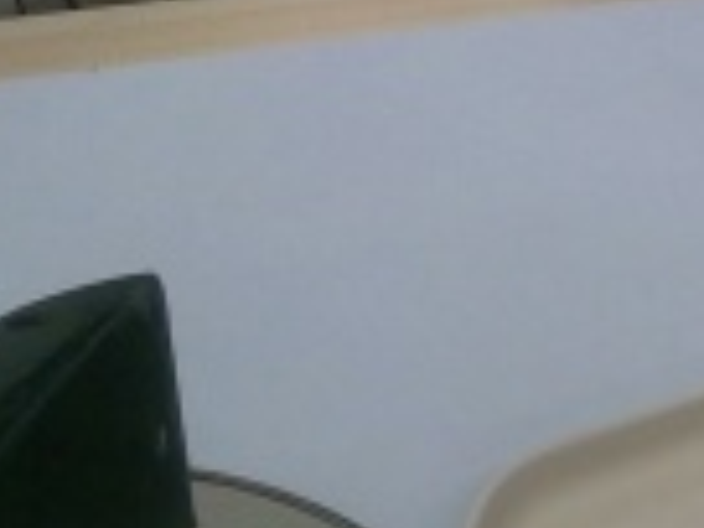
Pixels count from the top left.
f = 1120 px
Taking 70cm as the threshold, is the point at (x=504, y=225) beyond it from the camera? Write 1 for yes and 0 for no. 0
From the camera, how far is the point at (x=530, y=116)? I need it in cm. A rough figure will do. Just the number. 40
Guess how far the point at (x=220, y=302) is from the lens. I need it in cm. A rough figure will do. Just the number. 32
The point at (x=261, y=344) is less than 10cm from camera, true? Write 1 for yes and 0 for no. 0
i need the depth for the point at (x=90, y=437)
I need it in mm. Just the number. 83
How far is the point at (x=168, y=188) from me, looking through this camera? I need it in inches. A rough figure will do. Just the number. 14
